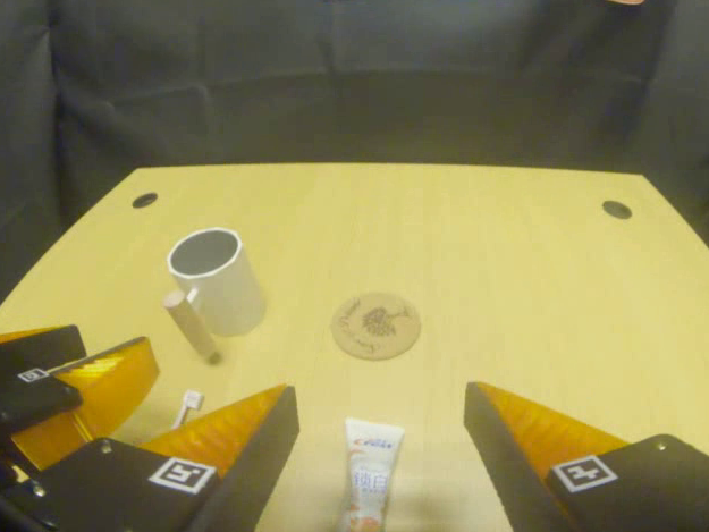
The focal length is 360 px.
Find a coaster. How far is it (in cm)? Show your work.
Location: (379, 321)
Edge pixels: (331, 326), (420, 326)
Span in the image = 420 - 331 = 89 px
Real span ≈ 8.5 cm
Distance from the camera = focal length · real span / span in the image = 360 · 8.5 / 89 = 34.4 cm
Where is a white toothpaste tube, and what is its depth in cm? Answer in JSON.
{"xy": [373, 440], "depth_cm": 21.6}
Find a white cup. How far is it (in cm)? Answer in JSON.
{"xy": [212, 276], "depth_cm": 27.5}
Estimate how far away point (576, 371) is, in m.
0.280
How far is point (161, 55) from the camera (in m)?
0.621
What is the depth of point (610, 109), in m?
0.570
